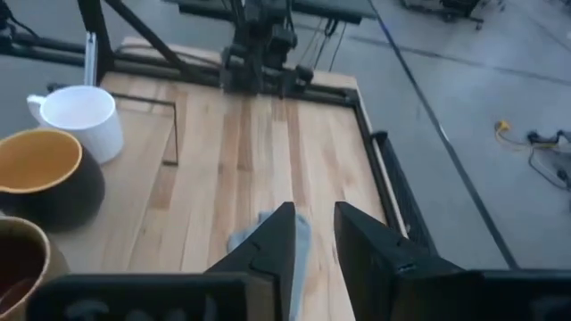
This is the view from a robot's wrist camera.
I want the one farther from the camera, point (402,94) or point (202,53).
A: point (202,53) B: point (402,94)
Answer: B
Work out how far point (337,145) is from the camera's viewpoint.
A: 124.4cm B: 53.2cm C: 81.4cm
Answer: C
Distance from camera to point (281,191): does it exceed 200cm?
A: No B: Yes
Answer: A
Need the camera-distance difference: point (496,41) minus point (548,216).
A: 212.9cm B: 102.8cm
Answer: A
